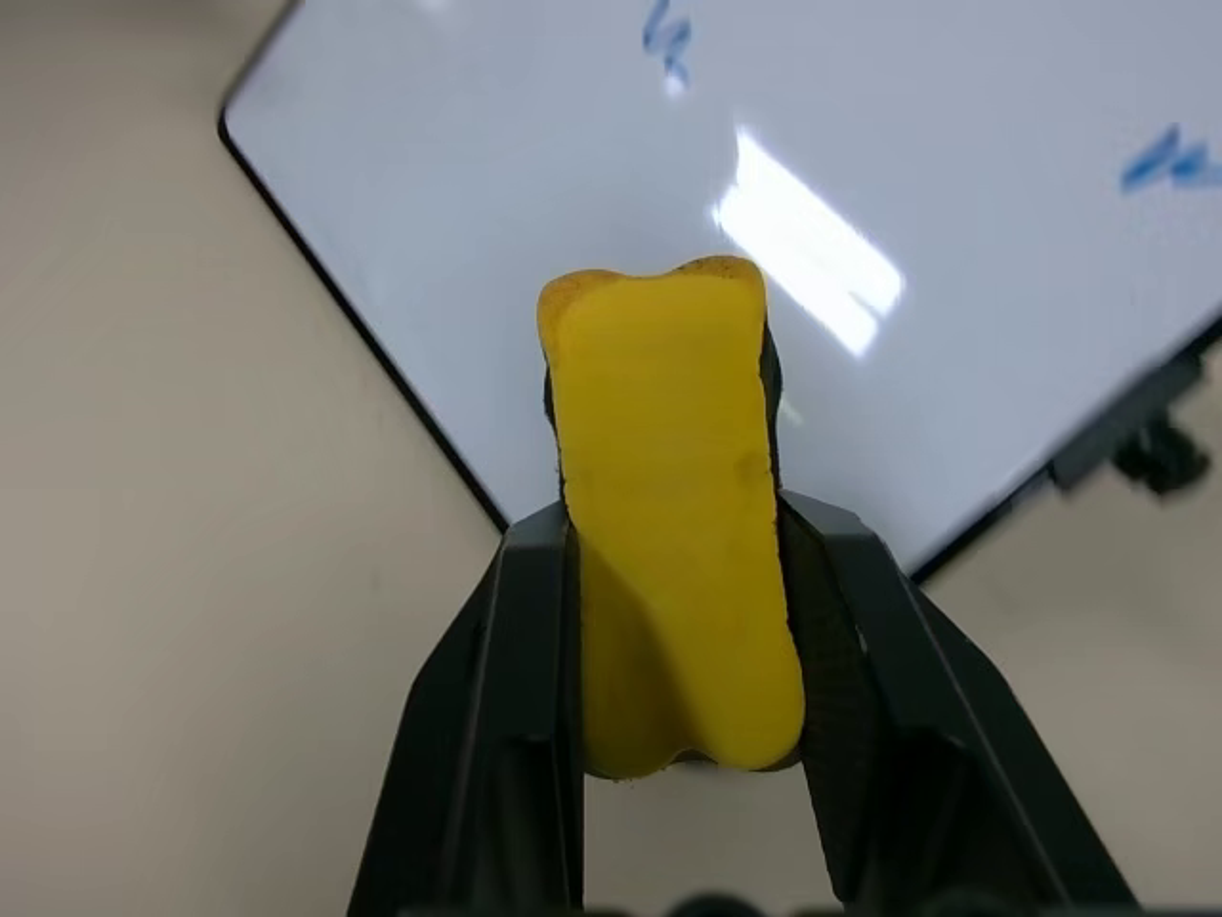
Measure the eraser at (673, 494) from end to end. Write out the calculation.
Actual span ≈ 5.9 cm
Endpoints: (650, 275), (701, 759)
Span in the image = √((701 - 650)² + (759 - 275)²) = 487 px
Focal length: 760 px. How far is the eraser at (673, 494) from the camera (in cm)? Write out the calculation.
Distance from the camera = focal length × actual span / span in the image = 760 × 5.9 / 487 = 9.2 cm
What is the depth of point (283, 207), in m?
0.257
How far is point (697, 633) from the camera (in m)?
0.083
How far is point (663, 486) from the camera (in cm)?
8.8
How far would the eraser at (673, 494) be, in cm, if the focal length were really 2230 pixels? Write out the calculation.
Distance from the camera = focal length × actual span / span in the image = 2230 × 5.9 / 487 = 27.0 cm
